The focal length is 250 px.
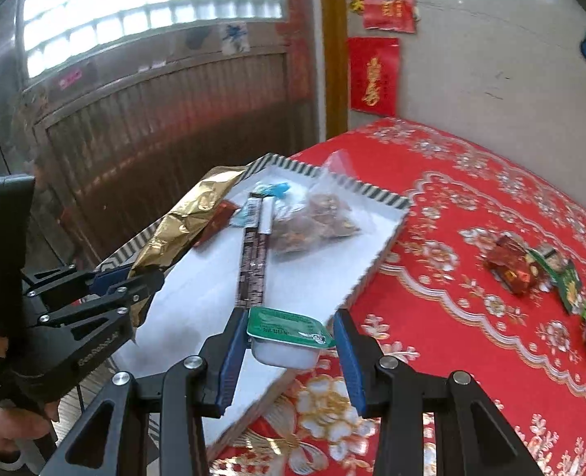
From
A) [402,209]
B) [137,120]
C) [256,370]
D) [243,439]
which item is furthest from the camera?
[137,120]

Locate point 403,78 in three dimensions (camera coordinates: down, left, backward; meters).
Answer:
(-0.464, -0.318, -0.572)

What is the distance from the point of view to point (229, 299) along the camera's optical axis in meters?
0.225

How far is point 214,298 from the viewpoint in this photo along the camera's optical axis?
0.741 ft

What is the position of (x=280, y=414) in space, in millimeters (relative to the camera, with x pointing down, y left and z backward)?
(126, 9, -149)

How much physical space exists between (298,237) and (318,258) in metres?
0.032

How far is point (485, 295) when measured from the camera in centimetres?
20.3

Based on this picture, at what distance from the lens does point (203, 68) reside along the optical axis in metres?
0.424

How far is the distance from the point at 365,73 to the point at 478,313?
739 millimetres

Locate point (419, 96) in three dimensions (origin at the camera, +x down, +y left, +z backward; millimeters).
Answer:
(-407, -359, -574)

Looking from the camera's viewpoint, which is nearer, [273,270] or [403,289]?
[403,289]

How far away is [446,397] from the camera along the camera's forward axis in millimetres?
58

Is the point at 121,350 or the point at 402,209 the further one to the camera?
the point at 402,209

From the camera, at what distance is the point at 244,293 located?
20.2cm

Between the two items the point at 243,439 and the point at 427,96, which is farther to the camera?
the point at 427,96

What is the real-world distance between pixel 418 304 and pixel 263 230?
0.159 m

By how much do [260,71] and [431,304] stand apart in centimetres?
61.3

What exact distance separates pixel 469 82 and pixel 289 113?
523 mm

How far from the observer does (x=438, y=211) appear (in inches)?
12.05

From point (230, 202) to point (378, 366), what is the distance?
26.6 centimetres

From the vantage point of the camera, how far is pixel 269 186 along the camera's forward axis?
12.73 inches

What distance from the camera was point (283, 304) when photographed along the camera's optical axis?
21.8 cm

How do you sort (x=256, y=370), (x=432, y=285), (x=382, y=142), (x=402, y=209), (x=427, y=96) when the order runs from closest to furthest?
(x=256, y=370) → (x=432, y=285) → (x=402, y=209) → (x=382, y=142) → (x=427, y=96)
